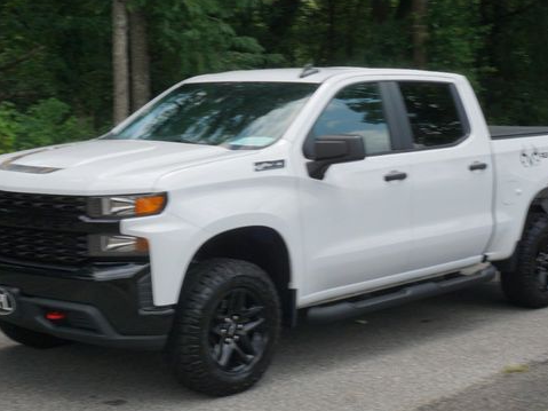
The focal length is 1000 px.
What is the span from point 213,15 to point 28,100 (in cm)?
368

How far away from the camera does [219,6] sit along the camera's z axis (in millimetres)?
12531

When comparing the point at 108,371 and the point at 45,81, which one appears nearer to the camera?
the point at 108,371

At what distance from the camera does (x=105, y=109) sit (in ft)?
48.7

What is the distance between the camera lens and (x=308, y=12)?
19068 millimetres

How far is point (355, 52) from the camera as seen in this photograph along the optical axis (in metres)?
17.7

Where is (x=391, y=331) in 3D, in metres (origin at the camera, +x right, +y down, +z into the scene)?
(0.88, 0.94, 7.46)

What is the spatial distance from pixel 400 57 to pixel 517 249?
9466 mm

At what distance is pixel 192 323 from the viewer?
18.1 ft

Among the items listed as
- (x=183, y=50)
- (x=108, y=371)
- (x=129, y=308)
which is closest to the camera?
(x=129, y=308)

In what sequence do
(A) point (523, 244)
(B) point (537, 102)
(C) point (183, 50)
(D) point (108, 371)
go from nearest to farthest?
(D) point (108, 371) → (A) point (523, 244) → (C) point (183, 50) → (B) point (537, 102)

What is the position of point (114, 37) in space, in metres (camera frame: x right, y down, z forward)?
(-1.96, -2.07, 12.33)

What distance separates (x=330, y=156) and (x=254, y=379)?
141 centimetres

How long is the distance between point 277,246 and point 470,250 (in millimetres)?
1972

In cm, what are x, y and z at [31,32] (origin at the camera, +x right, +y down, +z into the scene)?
(-355, -253, 1467)

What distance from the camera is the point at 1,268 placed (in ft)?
18.7

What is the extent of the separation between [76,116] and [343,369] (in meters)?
8.93

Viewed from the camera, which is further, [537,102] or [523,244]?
[537,102]

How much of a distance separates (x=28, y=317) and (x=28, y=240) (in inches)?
17.3

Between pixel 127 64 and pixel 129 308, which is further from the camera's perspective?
pixel 127 64

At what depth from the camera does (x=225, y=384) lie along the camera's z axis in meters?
5.69

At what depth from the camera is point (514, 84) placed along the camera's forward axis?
1892cm

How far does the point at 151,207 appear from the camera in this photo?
5375 millimetres
